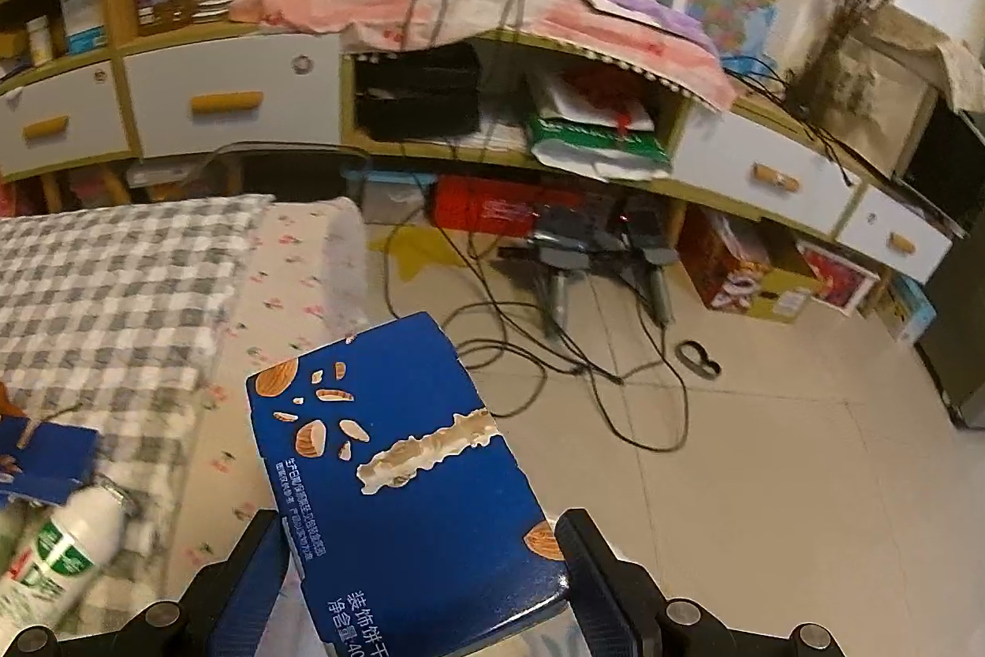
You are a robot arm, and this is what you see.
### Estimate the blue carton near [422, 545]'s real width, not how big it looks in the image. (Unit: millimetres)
57

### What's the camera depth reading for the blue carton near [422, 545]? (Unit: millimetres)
106

